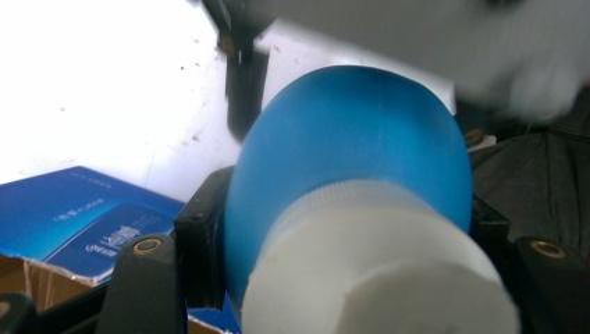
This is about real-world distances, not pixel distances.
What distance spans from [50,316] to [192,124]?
287mm

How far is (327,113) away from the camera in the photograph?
3.38 inches

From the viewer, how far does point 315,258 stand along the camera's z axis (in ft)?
0.183

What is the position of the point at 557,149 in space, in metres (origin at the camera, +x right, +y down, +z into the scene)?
(0.359, -0.025, 0.410)

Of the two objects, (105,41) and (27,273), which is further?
(105,41)

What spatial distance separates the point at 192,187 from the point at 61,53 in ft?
0.663

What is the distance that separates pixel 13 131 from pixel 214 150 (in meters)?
0.239

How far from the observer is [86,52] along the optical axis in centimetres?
32.6

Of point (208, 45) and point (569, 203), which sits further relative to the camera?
point (569, 203)

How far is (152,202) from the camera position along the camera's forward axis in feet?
1.083

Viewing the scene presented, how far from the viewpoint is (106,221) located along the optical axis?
26.9cm

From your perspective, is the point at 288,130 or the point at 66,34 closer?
the point at 288,130

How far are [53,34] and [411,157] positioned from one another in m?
0.405

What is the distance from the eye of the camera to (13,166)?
1.180 feet

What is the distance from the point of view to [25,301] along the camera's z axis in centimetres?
6.5

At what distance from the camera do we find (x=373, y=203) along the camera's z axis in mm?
63

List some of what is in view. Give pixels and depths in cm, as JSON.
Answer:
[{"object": "white screw cap", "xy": [379, 272], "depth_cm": 5.0}]

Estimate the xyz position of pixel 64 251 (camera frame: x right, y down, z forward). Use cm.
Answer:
(-16.9, 6.1, 21.9)
